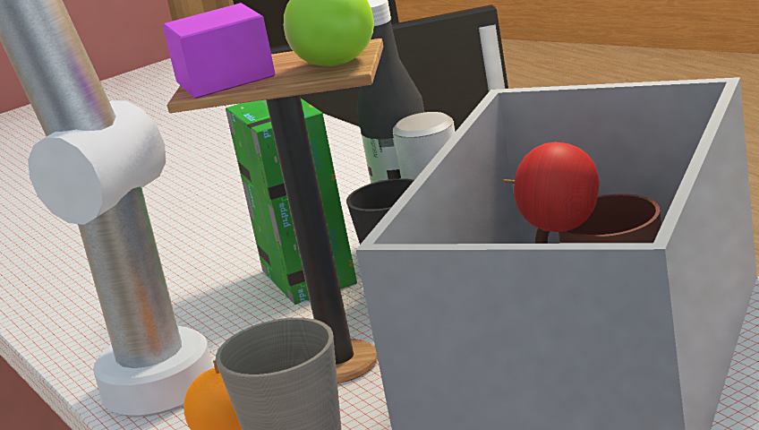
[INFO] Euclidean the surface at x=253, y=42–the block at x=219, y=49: 2.5 cm.
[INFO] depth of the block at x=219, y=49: 102.6 cm.
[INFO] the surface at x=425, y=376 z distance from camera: 95.6 cm.
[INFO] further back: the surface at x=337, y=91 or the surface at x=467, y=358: The surface at x=337, y=91.
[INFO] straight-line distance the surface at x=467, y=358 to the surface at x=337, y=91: 151.7 cm.
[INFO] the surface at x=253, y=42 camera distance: 103.4 cm.
